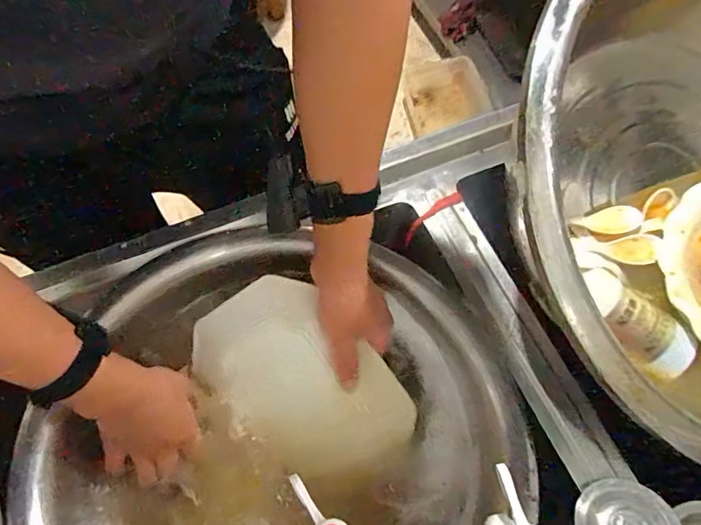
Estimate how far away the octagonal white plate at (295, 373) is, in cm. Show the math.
Endpoints: (225, 300), (379, 464)
Real size ≈ 23.8 cm
Size in pixels = √((379 − 225)² + (464 − 300)²) = 225 px
Focal length ≈ 500 px
Distance from the camera = focal length × real size ÷ size in pixels = 500 × 23.8 ÷ 225 = 52.9 cm
